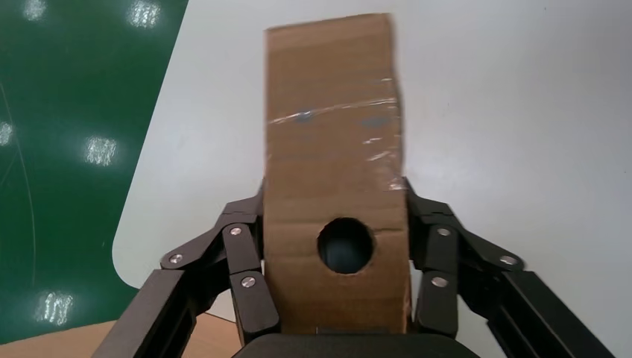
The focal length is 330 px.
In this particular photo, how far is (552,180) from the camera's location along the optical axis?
32.5 centimetres

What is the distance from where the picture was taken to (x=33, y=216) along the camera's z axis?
1.321ft

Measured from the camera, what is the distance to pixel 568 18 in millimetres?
345

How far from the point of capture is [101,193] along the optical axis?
397 millimetres

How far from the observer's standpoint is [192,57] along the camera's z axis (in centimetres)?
40.7

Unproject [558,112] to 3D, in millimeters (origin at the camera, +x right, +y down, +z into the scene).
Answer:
(251, -73, 333)

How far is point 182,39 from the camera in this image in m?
0.414

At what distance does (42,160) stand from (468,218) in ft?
1.706

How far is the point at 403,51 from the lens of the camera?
369 mm

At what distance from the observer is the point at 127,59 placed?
0.423 metres

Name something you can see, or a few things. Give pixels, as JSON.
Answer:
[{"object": "box", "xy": [328, 111]}]

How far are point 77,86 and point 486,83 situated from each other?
50.6 cm

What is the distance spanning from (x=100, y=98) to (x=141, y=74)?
0.063 meters

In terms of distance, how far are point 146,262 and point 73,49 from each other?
31.0cm

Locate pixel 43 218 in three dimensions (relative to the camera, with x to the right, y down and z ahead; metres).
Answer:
(-0.341, 0.045, 0.401)
